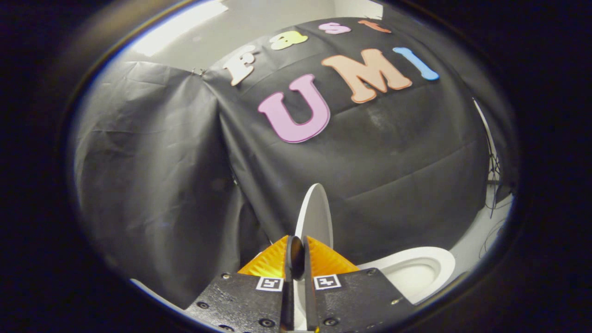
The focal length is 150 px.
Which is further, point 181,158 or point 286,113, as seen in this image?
point 286,113

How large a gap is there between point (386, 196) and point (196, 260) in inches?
26.85

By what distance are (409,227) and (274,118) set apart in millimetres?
826

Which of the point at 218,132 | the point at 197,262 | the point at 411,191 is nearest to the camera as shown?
the point at 197,262

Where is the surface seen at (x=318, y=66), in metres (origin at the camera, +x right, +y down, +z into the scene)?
(0.088, -0.573, 0.545)

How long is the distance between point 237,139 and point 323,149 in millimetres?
395

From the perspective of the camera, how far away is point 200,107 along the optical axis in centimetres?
59.6

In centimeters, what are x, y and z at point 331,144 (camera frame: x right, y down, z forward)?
(12.2, -11.1, 56.1)

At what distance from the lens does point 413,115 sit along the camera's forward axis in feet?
1.44

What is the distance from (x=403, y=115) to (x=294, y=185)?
568 millimetres

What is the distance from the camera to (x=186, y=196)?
337 millimetres

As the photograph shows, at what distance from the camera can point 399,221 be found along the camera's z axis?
48.0cm

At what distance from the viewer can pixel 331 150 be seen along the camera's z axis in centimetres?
56.2

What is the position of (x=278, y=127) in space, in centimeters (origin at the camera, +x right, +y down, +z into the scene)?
(-9.5, -21.4, 63.0)

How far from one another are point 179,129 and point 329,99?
0.65 m

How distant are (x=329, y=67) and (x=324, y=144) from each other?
44.4 centimetres

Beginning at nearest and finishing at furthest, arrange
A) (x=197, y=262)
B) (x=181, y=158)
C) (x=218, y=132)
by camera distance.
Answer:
(x=197, y=262)
(x=181, y=158)
(x=218, y=132)

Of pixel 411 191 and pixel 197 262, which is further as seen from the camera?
pixel 411 191

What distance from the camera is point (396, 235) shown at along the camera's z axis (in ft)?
1.59

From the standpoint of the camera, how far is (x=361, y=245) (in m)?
0.53

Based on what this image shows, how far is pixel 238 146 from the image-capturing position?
0.62m

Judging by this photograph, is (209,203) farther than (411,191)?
No

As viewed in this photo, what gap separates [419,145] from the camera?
443 millimetres
